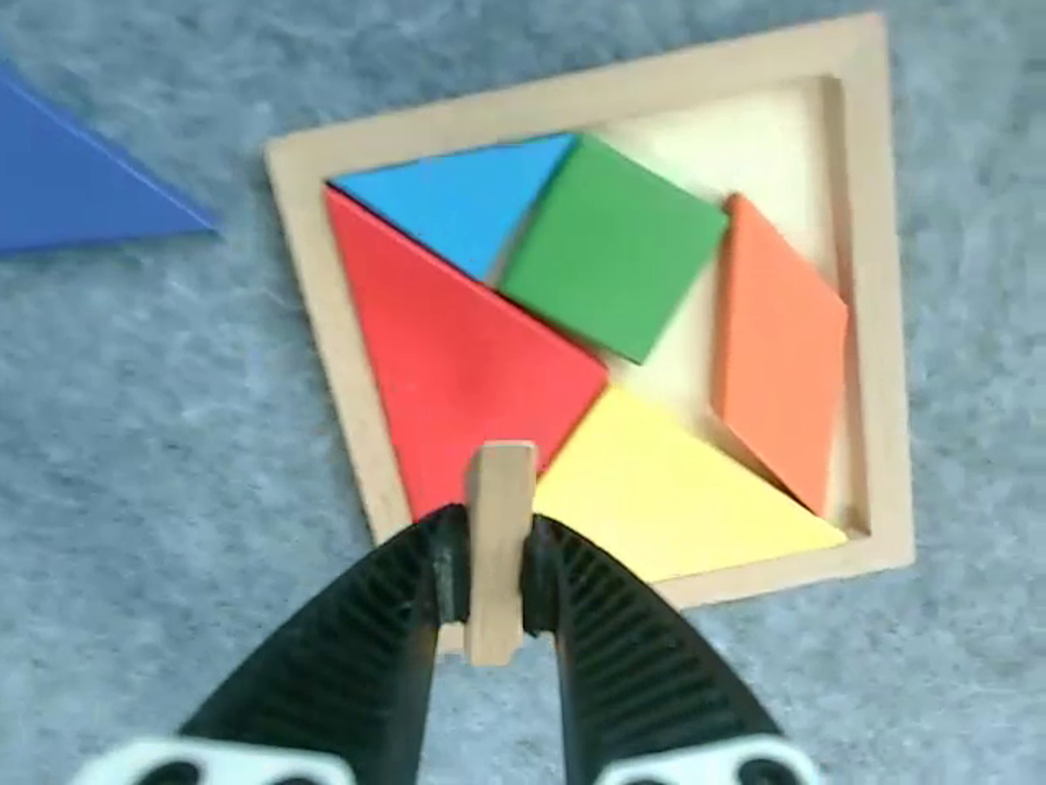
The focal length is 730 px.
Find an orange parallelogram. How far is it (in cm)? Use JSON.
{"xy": [782, 352], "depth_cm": 15.7}
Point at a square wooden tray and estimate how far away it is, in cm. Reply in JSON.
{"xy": [572, 108], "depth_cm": 14.2}
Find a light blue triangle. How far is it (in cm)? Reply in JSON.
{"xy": [460, 187], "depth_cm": 14.4}
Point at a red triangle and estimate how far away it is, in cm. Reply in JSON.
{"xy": [460, 360], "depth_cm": 15.4}
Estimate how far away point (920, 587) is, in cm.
18.3
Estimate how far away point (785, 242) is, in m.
0.151
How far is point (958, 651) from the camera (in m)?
0.188
